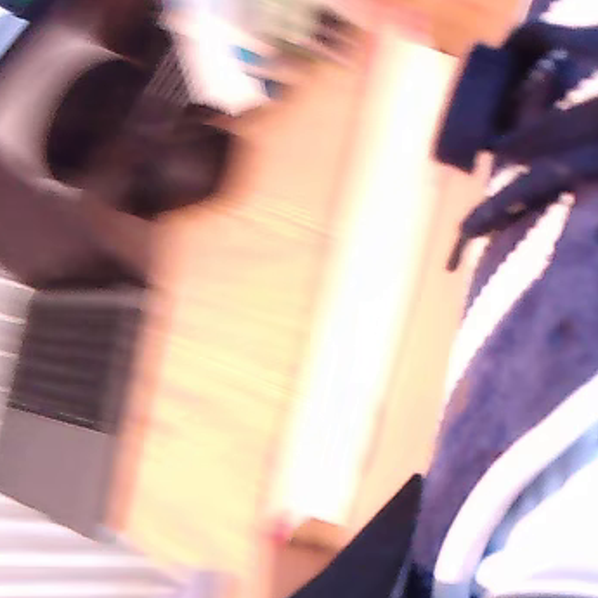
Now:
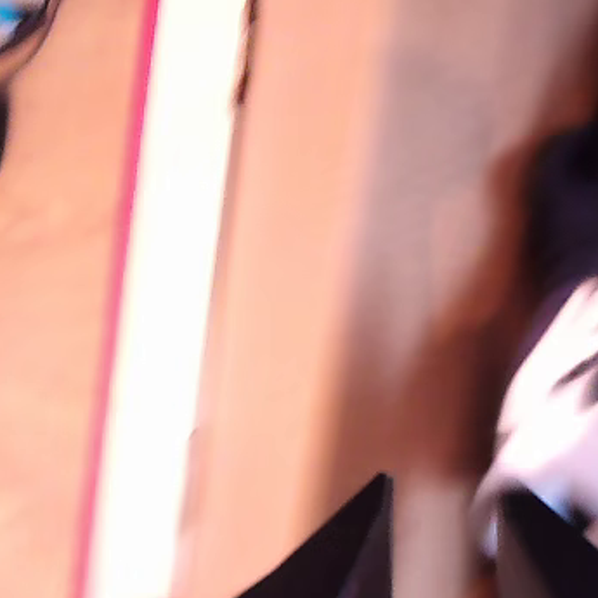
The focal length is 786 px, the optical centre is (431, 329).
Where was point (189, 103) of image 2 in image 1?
[381, 168]
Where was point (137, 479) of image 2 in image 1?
[312, 420]
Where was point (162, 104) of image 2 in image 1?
[362, 168]
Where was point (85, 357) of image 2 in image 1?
[274, 334]
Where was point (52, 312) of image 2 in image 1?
[251, 300]
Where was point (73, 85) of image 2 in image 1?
[285, 137]
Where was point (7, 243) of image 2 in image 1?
[220, 246]
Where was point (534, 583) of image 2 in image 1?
on the gripper
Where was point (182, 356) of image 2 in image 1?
[353, 339]
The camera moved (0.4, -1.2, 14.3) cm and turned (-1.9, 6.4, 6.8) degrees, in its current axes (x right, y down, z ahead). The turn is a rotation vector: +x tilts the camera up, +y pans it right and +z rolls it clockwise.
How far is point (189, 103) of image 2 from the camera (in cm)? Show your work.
Match in image 1: (381, 168)
Lens distortion: small
With the camera's turn undone = (381, 168) rotated by (1.9, -6.4, -6.8) degrees = (270, 151)
Shift in x = 270 − 189 = 81 px
Pixels from centre = 270 − 431 = -161 px
Depth = (focal length × move right − pixels from centre × move ahead) / shift = (786 × 0.4 − (-161) × 14.3) / 81 = (314.4 − (-2302.3)) / 81 = 2616.7 / 81 = 32.3 cm
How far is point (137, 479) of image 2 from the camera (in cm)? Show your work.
Match in image 1: (312, 420)
Lens distortion: small
With the camera's turn undone = (312, 420) rotated by (1.9, -6.4, -6.8) degrees = (231, 414)
Shift in x = 231 − 137 = 94 px
Pixels from centre = 231 − 431 = -200 px
Depth = (focal length × move right − pixels from centre × move ahead) / shift = (786 × 0.4 − (-200) × 14.3) / 94 = (314.4 − (-2860)) / 94 = 3174.4 / 94 = 33.8 cm
